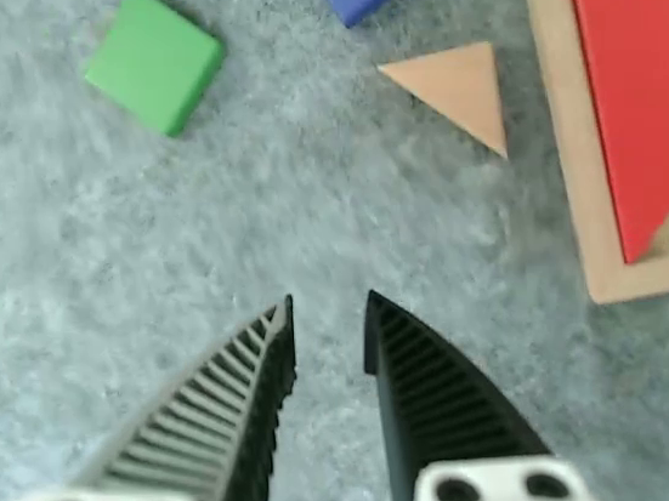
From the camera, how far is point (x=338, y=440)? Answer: 195mm
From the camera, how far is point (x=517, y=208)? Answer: 169mm
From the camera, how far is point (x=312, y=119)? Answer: 179mm
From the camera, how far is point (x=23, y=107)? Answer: 192mm
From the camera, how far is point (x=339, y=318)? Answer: 187mm
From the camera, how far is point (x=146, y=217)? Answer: 197mm
